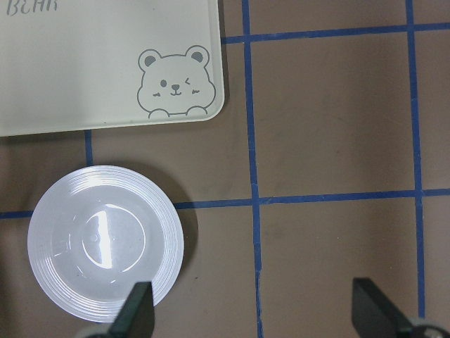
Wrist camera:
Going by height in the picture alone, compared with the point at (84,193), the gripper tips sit lower.
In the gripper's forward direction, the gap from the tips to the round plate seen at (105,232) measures 12 in.
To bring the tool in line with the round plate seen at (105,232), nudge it left.
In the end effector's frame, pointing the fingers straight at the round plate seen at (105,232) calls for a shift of 8 in to the left and 3 in down.
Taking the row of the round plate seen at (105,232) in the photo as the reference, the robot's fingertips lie below it.
